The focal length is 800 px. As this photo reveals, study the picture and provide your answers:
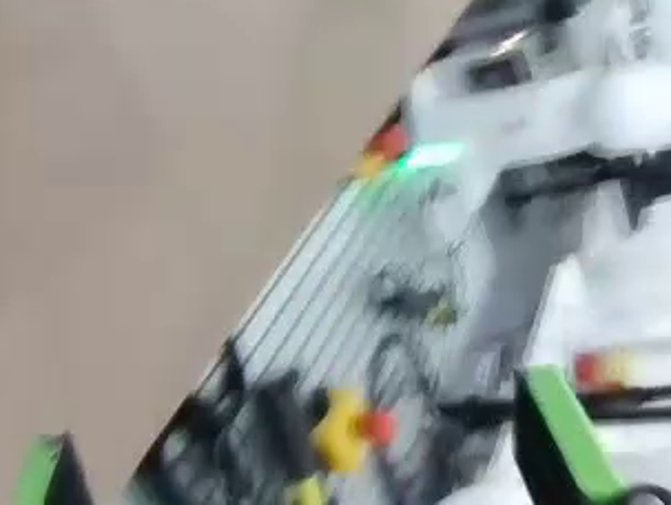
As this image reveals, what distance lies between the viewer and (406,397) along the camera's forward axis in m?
1.162

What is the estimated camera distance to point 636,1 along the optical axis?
111.41 inches

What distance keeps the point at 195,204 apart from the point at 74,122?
0.451 feet

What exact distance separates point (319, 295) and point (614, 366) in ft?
2.541

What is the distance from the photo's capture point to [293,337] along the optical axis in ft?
3.144

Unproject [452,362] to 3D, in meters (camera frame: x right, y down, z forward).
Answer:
(0.195, 0.182, 1.313)

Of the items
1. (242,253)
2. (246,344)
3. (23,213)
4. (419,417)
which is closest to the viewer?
(23,213)

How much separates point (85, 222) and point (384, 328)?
0.655 metres

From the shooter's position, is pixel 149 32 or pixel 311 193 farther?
pixel 311 193

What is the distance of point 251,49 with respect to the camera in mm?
722

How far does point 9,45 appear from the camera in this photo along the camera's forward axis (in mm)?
492

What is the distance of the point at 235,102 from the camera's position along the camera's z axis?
70.0cm

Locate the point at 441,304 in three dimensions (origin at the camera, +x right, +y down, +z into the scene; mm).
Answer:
(166, 82, 1246)

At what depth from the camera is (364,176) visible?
3.465ft

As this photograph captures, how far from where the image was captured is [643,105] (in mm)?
1003

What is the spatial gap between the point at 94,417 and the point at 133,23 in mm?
302

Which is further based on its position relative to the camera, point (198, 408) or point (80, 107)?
point (198, 408)

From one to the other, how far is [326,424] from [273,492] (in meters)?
0.106

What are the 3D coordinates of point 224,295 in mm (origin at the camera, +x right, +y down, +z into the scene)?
(-92, 37, 664)

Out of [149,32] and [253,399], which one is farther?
[253,399]

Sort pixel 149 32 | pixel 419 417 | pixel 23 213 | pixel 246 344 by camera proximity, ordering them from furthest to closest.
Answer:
1. pixel 419 417
2. pixel 246 344
3. pixel 149 32
4. pixel 23 213

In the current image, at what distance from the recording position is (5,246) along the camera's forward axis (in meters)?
0.484

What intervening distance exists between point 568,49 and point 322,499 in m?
2.790
